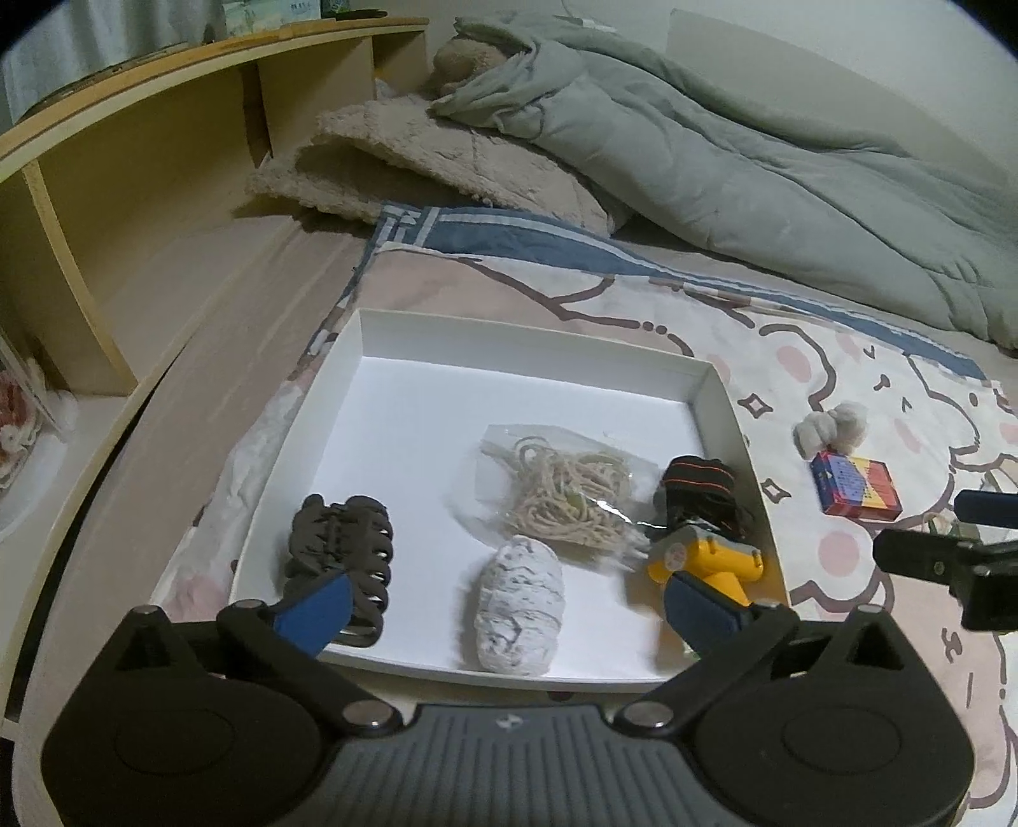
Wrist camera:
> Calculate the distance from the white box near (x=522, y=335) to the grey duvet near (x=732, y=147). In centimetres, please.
The segment joining the white box near (x=522, y=335) and the grey duvet near (x=732, y=147) has a length of 60.9cm.
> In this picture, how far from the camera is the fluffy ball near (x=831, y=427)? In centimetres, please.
In this image, the depth of the fluffy ball near (x=831, y=427) is roughly 37.5cm.
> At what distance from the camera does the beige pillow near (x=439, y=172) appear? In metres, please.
The beige pillow near (x=439, y=172) lies at roughly 0.492m from the camera.
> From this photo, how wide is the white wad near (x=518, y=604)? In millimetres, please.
A grasp on the white wad near (x=518, y=604) requires a jaw opening of about 49mm.
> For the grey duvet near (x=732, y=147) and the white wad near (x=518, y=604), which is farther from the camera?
Of the grey duvet near (x=732, y=147) and the white wad near (x=518, y=604), the one farther from the camera is the grey duvet.
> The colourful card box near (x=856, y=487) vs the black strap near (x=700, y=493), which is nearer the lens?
In the comparison between the colourful card box near (x=856, y=487) and the black strap near (x=700, y=493), the closer to the camera is the black strap.
